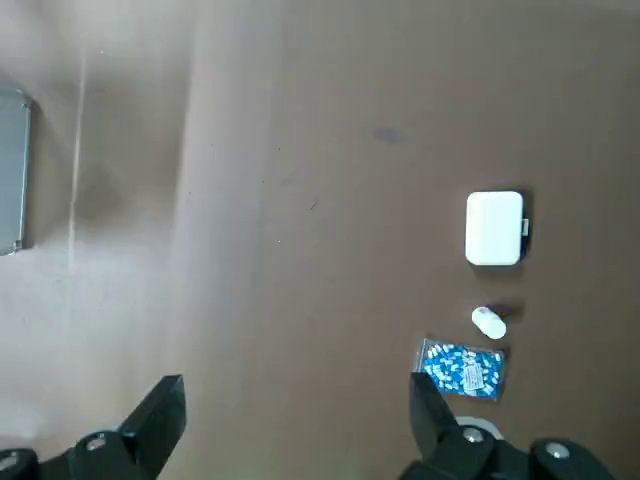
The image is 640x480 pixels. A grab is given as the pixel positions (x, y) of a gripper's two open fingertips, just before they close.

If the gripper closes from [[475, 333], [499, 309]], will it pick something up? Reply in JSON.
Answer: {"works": true}

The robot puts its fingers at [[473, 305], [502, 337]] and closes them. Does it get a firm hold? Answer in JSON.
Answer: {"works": true}

